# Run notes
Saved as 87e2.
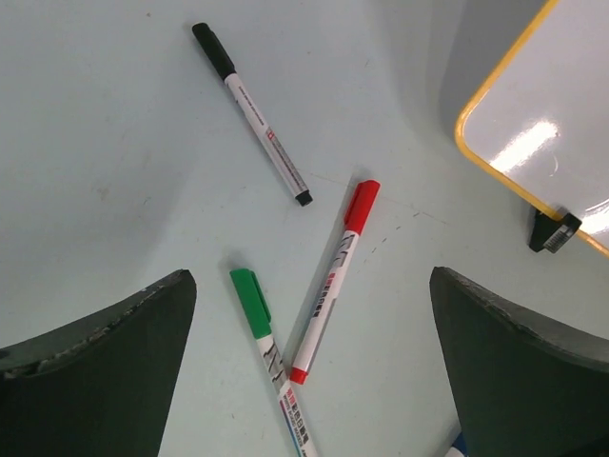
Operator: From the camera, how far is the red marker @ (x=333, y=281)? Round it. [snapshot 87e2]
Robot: 10in
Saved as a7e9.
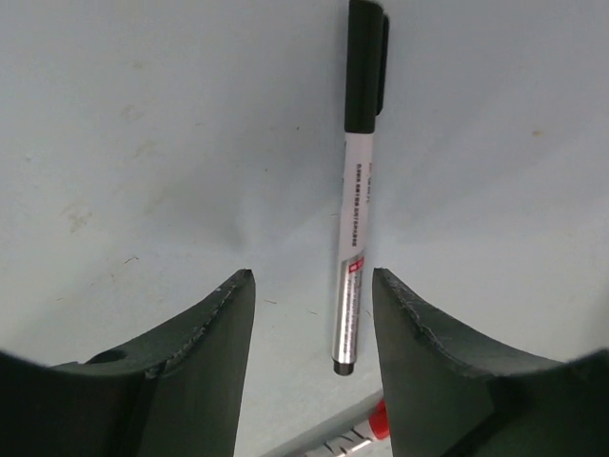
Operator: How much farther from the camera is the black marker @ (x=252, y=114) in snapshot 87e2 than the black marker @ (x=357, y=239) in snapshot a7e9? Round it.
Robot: 4in
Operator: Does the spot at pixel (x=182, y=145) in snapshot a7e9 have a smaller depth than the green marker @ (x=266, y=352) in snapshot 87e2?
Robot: yes
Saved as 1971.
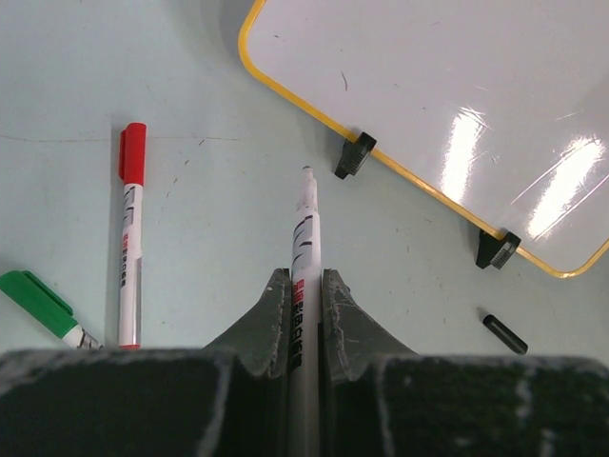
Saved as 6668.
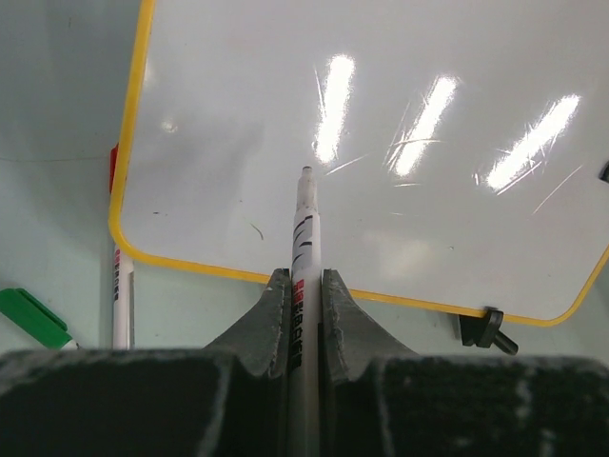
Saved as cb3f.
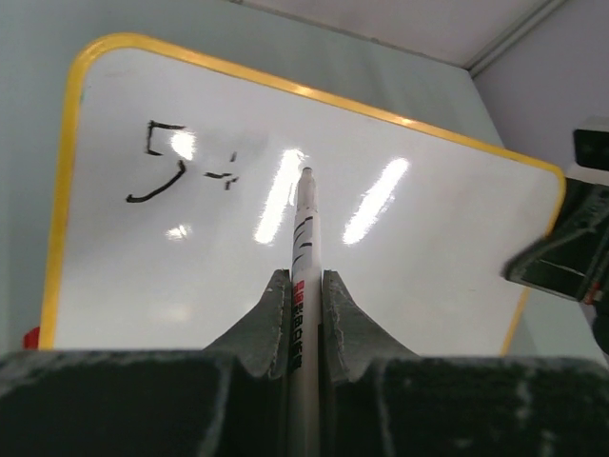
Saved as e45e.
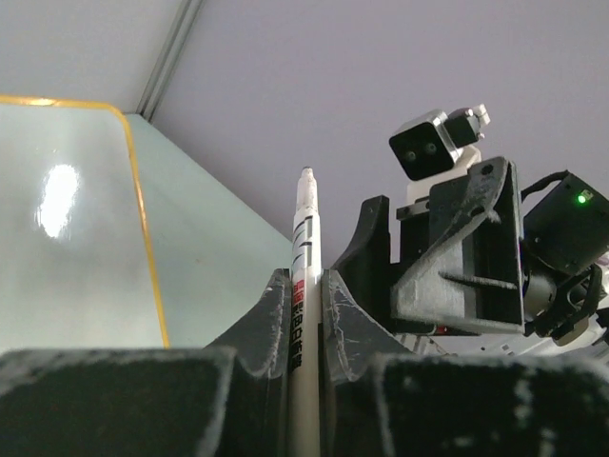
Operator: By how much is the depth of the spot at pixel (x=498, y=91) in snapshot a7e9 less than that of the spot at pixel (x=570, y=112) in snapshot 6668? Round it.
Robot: 4in
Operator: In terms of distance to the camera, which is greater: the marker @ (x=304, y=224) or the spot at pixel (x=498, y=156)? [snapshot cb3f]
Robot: the spot at pixel (x=498, y=156)
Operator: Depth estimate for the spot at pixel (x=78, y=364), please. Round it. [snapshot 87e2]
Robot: 3in
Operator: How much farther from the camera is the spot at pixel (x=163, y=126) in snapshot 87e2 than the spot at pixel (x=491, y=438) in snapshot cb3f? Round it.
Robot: 9in
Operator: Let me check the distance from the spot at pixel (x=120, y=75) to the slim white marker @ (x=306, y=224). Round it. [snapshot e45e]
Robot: 32in
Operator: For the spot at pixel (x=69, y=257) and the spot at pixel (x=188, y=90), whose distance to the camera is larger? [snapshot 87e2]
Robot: the spot at pixel (x=188, y=90)
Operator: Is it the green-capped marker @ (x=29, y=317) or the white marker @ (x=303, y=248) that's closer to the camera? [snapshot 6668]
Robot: the white marker
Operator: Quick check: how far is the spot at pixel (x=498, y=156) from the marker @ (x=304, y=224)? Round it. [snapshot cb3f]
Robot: 8in
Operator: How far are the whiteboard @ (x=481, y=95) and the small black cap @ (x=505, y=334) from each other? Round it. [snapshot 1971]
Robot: 8in
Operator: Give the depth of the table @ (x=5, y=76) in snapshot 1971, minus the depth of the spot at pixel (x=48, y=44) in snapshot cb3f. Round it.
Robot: -6in
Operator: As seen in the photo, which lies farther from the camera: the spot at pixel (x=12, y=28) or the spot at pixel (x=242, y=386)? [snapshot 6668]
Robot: the spot at pixel (x=12, y=28)
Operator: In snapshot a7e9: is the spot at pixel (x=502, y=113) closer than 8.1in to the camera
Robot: yes
